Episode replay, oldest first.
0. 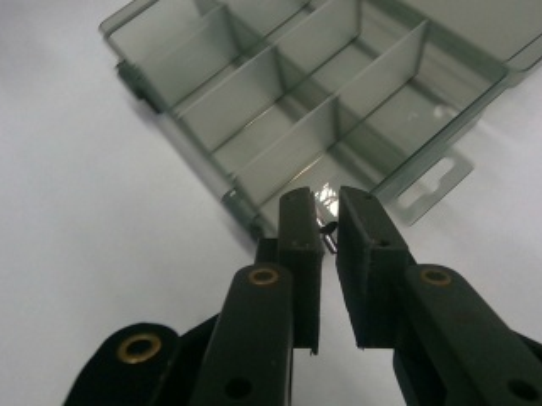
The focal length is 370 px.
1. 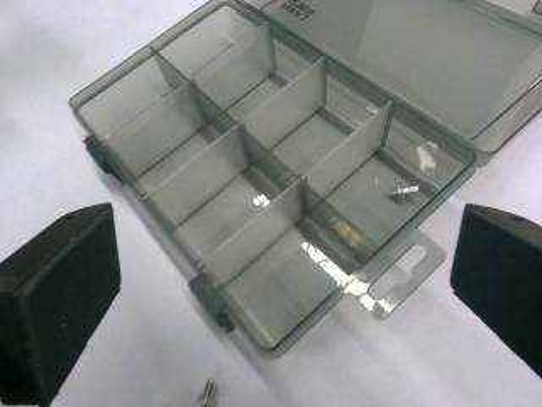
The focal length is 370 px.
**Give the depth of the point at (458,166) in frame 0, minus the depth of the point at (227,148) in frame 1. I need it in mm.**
-45mm.

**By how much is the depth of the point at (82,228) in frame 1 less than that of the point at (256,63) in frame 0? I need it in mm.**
118mm.

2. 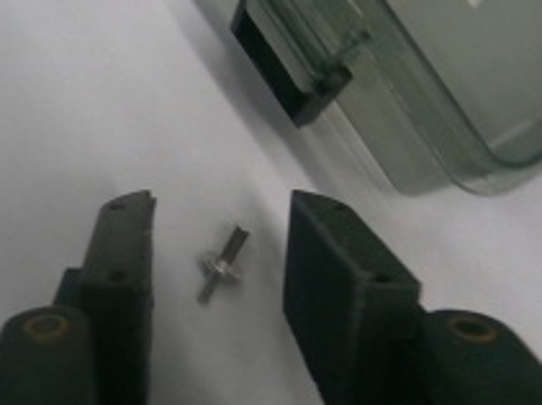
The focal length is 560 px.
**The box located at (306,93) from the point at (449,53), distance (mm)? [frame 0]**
78mm.

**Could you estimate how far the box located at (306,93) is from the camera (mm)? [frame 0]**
202mm.

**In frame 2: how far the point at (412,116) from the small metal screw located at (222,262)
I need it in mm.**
49mm.

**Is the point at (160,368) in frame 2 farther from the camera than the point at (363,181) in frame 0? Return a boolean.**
False

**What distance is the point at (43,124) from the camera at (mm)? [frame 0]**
270mm.

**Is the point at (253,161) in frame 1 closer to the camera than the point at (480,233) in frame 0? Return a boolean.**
False

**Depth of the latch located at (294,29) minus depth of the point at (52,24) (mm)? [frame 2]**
-25mm.

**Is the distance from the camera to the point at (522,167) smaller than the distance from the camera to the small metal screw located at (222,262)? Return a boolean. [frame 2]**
True

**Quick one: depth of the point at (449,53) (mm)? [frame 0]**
187mm.

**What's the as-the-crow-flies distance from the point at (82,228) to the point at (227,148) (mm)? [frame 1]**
130mm.

